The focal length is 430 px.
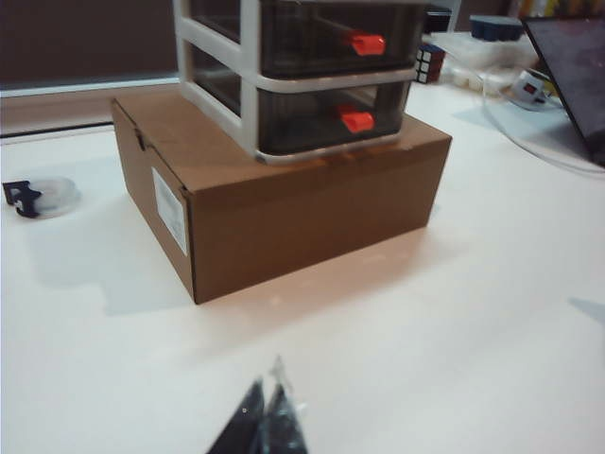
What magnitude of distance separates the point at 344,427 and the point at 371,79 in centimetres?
22.2

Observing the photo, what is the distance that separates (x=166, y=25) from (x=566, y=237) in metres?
0.588

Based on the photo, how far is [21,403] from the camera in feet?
0.771

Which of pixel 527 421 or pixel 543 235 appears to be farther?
pixel 543 235

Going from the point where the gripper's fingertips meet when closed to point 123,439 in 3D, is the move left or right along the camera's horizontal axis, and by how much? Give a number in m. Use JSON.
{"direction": "left", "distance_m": 0.088}

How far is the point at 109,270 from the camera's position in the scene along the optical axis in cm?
32.7

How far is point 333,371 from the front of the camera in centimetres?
27.0

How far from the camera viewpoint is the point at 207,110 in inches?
13.64

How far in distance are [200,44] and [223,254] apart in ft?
0.526

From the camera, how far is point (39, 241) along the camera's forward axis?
1.135 feet

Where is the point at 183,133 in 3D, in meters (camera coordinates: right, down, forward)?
(-0.094, -0.070, 0.318)

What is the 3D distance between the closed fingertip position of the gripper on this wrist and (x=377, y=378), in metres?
0.189

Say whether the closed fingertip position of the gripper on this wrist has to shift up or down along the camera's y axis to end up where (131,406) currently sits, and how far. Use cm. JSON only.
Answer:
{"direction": "down", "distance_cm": 6.1}

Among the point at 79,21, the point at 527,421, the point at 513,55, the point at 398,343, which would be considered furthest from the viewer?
the point at 513,55

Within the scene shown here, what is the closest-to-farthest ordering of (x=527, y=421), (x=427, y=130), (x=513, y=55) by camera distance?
(x=527, y=421) → (x=427, y=130) → (x=513, y=55)

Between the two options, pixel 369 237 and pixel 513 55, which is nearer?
pixel 369 237

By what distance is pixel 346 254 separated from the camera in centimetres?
37.0

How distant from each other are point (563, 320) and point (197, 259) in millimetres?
276

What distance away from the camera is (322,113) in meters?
0.294

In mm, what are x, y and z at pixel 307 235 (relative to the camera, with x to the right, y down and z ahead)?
(-2, 5, 334)

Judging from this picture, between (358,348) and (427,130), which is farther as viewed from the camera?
(427,130)

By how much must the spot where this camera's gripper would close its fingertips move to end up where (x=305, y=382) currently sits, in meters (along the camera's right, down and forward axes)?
(0.006, 0.056, 0.167)

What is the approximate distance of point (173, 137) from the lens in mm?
310

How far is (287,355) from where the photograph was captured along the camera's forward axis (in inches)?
10.93

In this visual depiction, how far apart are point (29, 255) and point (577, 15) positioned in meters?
0.790

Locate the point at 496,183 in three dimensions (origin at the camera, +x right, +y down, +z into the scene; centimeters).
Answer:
(22.0, -5.3, 51.0)

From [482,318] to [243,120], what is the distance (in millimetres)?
226
